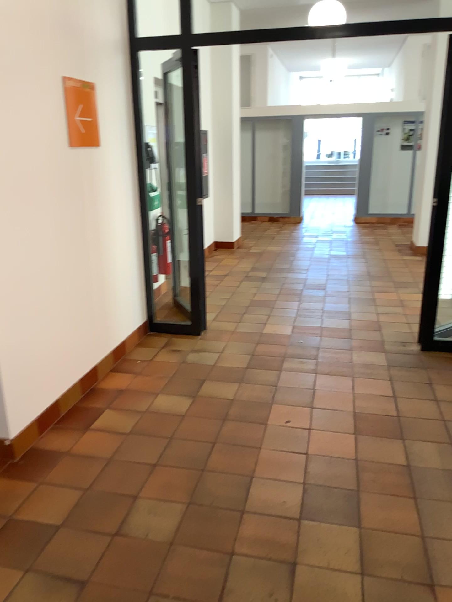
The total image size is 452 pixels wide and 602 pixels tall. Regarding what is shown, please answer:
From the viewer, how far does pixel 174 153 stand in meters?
4.77

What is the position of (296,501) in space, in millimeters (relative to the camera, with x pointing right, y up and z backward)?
(329, -951, -2297)

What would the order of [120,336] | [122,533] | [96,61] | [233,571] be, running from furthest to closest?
[120,336], [96,61], [122,533], [233,571]

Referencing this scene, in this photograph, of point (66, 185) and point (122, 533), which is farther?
point (66, 185)

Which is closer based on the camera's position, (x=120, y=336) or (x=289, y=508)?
(x=289, y=508)

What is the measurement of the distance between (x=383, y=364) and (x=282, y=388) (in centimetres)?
87

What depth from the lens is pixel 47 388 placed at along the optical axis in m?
2.97

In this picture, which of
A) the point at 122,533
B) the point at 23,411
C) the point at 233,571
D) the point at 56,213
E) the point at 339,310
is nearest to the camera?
the point at 233,571

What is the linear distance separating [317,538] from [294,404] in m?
1.15

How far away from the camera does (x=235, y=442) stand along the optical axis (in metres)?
2.77

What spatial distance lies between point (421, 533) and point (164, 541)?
1070mm

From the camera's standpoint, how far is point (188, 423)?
2.97m

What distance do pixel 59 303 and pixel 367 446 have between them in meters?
1.98

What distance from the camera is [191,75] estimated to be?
3.86 metres

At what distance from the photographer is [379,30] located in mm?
3408

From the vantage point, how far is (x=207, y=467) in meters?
2.55

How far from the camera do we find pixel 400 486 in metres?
2.37

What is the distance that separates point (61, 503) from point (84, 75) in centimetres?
256

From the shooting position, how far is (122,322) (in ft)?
13.4

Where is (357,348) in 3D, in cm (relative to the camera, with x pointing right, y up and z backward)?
(107, -43, -404)

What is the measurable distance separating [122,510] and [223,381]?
4.59ft

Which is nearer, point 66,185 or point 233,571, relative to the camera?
point 233,571

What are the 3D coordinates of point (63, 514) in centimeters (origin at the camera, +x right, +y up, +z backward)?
(-72, -99, -223)
